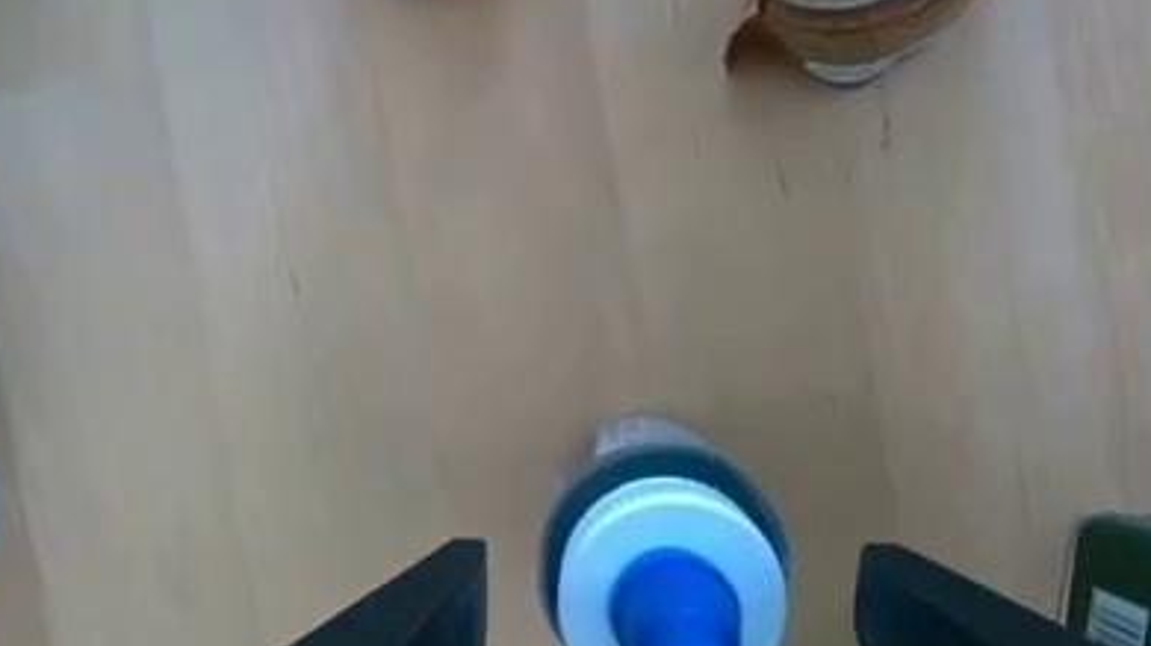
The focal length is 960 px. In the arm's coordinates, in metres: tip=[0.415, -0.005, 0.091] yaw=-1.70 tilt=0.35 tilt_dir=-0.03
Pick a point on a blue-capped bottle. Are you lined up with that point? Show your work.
Blue-capped bottle: at (662, 550)
Going straight down, the gripper lands at: (669, 583)
Error right in the image ~ -0.001 m
Error up in the image ~ 0.004 m
Image right, in the arm's axes = (cos(yaw), sin(yaw)) = (cos(-1.70), sin(-1.70)) = (-0.129, -0.992)
Image up, in the arm's axes = (-sin(yaw), cos(yaw)) = (0.992, -0.129)
Move = error right * image right + error up * image up = -0.001 * (-0.129, -0.992) + 0.004 * (0.992, -0.129) = (0.004, 0.000) m
Target = tip + move = (0.415, -0.005) + (0.004, 0.000) = (0.419, -0.005) m
Length of the move = sqrt(0.004**2 + 0.000**2) = 0.004 m
Lined up (within 0.02 m)? 0.004 < 0.02, so yes
